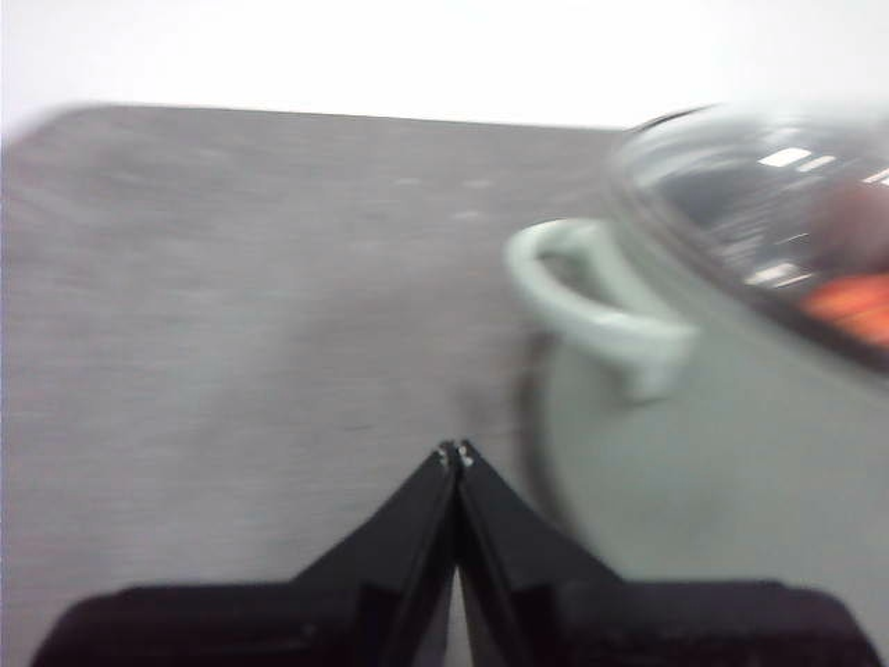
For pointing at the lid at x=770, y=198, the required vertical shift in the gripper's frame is up.
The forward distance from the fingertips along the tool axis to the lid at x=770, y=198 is 19.3 cm.
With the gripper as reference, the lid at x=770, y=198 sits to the right.
